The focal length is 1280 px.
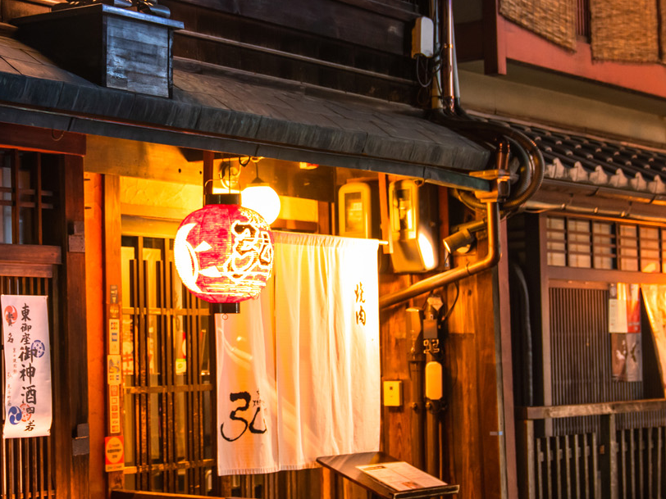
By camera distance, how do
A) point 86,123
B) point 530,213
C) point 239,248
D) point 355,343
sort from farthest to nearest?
point 530,213
point 355,343
point 239,248
point 86,123

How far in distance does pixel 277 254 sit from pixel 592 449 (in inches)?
174

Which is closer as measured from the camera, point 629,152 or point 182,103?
point 182,103

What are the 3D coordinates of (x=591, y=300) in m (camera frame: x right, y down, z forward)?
(2.96, 0.59, 15.03)

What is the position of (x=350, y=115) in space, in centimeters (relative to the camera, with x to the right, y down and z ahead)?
(15, -118, 1133)

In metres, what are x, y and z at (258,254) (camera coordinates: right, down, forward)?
(-0.58, 0.04, 9.91)

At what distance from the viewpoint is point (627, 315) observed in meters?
15.7

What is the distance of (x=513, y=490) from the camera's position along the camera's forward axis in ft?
39.9

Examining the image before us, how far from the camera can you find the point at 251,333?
10.5 m

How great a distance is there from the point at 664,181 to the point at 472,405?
4001 millimetres

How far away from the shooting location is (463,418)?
40.3ft

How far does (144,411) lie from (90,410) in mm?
1264

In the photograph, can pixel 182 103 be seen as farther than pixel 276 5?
No

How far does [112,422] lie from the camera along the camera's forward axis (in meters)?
10.6

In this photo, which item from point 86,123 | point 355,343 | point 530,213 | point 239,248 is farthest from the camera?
point 530,213

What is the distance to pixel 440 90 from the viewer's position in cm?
1309

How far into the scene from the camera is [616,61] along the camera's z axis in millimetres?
15777

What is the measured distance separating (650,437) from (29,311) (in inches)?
309

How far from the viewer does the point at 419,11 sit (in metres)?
13.3

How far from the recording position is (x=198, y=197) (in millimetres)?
11649

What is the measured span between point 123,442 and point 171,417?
0.77 meters

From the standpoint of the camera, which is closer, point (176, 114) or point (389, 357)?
point (176, 114)

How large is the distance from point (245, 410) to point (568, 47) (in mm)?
6668
